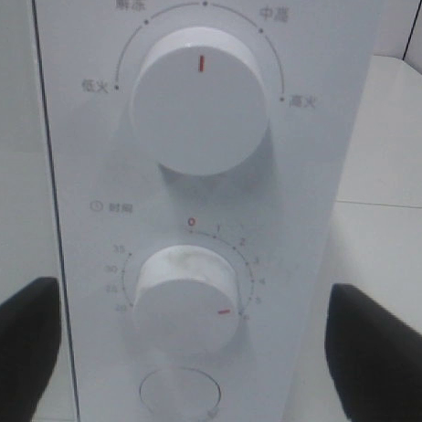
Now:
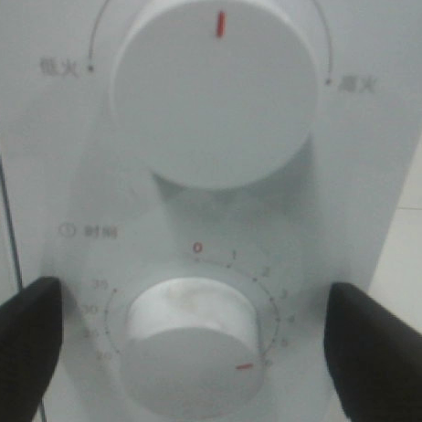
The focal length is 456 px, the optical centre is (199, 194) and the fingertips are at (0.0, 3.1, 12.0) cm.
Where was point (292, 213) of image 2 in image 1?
[260, 196]
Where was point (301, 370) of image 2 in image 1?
[272, 322]
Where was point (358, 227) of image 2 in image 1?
[310, 208]
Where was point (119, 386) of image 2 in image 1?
[131, 332]
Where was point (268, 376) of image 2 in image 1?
[246, 327]
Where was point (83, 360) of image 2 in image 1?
[105, 310]
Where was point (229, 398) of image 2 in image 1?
[213, 337]
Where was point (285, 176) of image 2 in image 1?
[253, 169]
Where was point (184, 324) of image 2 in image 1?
[180, 277]
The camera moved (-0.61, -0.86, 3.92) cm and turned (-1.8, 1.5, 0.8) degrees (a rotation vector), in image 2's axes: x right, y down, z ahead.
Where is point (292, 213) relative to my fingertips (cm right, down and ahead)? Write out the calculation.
Match in image 1: (260, 196)
Lens distortion: small
With the camera's turn undone = (260, 196) rotated by (1.8, -1.5, -0.8) degrees = (248, 181)
Disparity in x = 248 - 292 = -44 px
Pixels from centre = 248 - 199 = 49 px
Depth = (focal length * move right - pixels from centre * move ahead) / disparity = (456 * (-0.61) - 49 * 3.92) / (-44) = (-278.16 - 192.08) / (-44) = -470.24 / (-44) = 10.7 cm
Right of the camera = (x - centre x) * depth / focal length = (292 - 199) * 10.7 / 456 = 2.2 cm
Down from the camera = (y - centre y) * depth / focal length = (213 - 194) * 10.7 / 456 = 0.4 cm
Offset = (right, down, depth) - fingertips = (2.2, 0.4, 10.7) - (0.0, 3.1, 12.0) = (2.2, -2.7, -1.3) cm
Between the fingers? no
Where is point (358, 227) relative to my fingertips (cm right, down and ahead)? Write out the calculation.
Match in image 1: (310, 208)
Lens distortion: small
With the camera's turn undone = (310, 208) rotated by (1.8, -1.5, -0.8) degrees = (297, 192)
Disparity in x = 297 - 358 = -61 px
Pixels from centre = 297 - 199 = 98 px
Depth = (focal length * move right - pixels from centre * move ahead) / disparity = (456 * (-0.61) - 98 * 3.92) / (-61) = (-278.16 - 384.16) / (-61) = -662.32 / (-61) = 10.9 cm
Right of the camera = (x - centre x) * depth / focal length = (358 - 199) * 10.9 / 456 = 3.8 cm
Down from the camera = (y - centre y) * depth / focal length = (227 - 194) * 10.9 / 456 = 0.8 cm
Offset = (right, down, depth) - fingertips = (3.8, 0.8, 10.9) - (0.0, 3.1, 12.0) = (3.8, -2.3, -1.1) cm
Between the fingers? no
